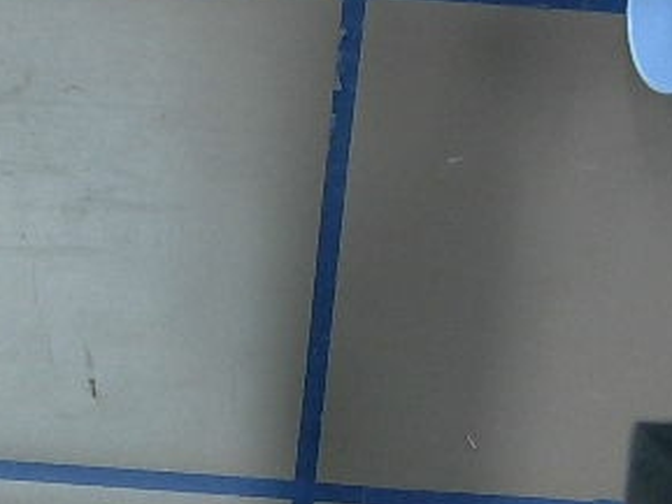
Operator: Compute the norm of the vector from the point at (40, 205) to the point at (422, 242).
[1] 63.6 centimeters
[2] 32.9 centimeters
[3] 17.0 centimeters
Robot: 3
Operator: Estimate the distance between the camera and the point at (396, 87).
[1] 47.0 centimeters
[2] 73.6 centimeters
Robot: 1
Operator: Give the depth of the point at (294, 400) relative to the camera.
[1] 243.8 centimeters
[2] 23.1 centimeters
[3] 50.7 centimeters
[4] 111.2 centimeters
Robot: 3
